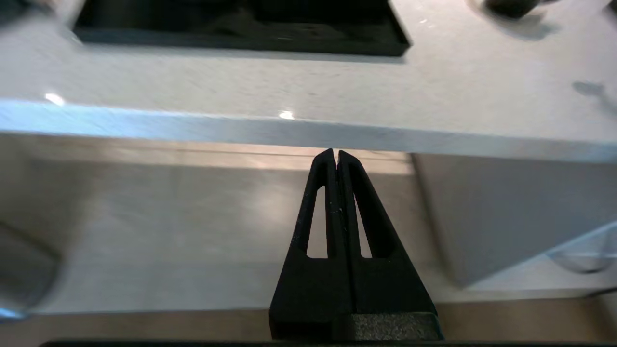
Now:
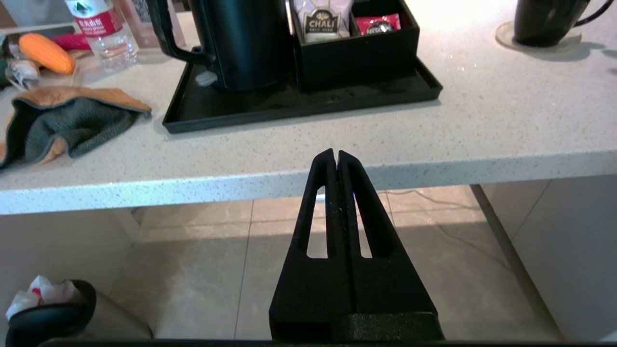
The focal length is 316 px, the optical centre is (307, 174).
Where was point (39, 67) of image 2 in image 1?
out of view
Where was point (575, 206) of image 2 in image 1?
[488, 172]
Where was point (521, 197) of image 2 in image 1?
[446, 158]
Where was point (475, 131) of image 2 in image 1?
[434, 99]
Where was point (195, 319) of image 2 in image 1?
[114, 246]
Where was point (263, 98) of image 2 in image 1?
[209, 16]
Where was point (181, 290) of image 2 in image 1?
[98, 216]
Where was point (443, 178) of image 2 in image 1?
[397, 144]
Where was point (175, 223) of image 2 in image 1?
[88, 142]
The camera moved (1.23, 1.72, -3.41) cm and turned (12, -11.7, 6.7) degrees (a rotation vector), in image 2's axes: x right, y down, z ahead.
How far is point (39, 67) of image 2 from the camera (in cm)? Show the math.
In image 1: out of view, so can't triangulate
Estimated depth ≈ 58.6 cm
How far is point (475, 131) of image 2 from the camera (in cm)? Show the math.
In image 1: (434, 99)
Lens distortion: small
Without the rotation = (434, 99) rotated by (-12, 11.7, -6.7) degrees = (504, 143)
Parallax in x = 504 - 475 = 29 px
Pixels from centre = 504 - 307 = 197 px
Depth = (focal length * move right - pixels from centre * move ahead) / parallax = (316 * 1.23 - 197 * (-3.41)) / 29 = (388.68 - (-671.77)) / 29 = 1060.45 / 29 = 36.6 cm
